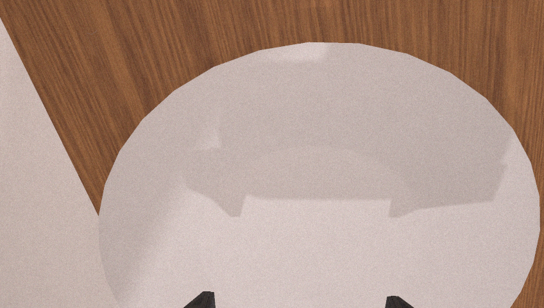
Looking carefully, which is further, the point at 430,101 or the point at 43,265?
the point at 43,265

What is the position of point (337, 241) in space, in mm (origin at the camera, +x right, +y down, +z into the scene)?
(40, 54, 172)

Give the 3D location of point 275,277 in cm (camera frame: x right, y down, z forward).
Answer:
(0.2, 8.1, 18.2)

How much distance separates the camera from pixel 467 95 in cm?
12.4

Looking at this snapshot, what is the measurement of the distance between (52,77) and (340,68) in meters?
0.145

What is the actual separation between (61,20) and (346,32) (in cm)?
13.8

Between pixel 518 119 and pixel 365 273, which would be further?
pixel 365 273

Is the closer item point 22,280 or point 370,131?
point 370,131

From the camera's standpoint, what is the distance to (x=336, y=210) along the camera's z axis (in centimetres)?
16.4

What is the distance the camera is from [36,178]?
165 millimetres

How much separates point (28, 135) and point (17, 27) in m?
0.056

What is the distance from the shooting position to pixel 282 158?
0.153m

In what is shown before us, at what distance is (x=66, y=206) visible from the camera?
0.563 feet

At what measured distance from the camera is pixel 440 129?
13.5cm

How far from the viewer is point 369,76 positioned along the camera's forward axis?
12.4 centimetres

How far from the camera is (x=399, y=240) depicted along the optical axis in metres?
0.171

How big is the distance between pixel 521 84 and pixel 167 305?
238mm
